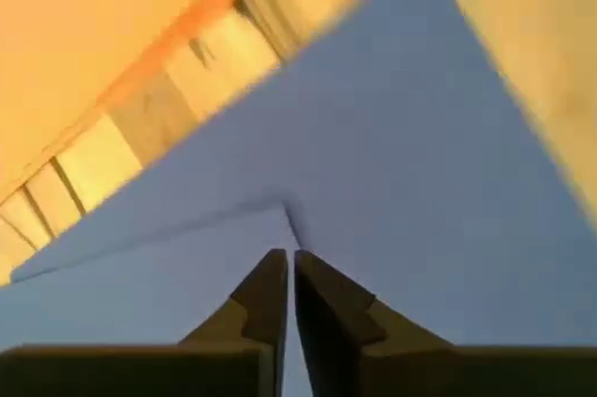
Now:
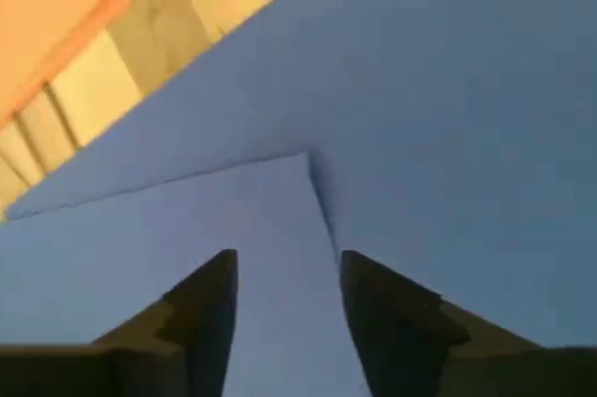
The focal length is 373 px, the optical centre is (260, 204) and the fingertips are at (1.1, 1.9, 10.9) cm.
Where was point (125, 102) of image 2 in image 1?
[127, 172]
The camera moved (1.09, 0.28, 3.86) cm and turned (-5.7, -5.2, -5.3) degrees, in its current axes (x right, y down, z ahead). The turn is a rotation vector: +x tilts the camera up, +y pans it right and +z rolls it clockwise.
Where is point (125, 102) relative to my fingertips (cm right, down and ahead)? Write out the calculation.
Same point in image 1: (127, 172)
Lens distortion: small
Corrected for the turn = (127, 172) rotated by (5.7, 5.2, 5.3) degrees = (168, 125)
Parallax in x = 168 - 125 = 43 px
Pixels from centre = 168 - 260 = -92 px
Depth = (focal length * move right - pixels from centre * move ahead) / parallax = (373 * 1.09 - (-92) * 3.86) / 43 = (406.57 - (-355.12)) / 43 = 761.69 / 43 = 17.7 cm
Right of the camera = (x - centre x) * depth / focal length = (125 - 260) * 17.7 / 373 = -6.4 cm
Down from the camera = (y - centre y) * depth / focal length = (102 - 204) * 17.7 / 373 = -4.8 cm
From the fingertips = (right, down, depth) - fingertips = (-6.4, -4.8, 17.7) - (1.1, 1.9, 10.9) = (-7.5, -6.7, 6.8) cm
Between the fingers? no
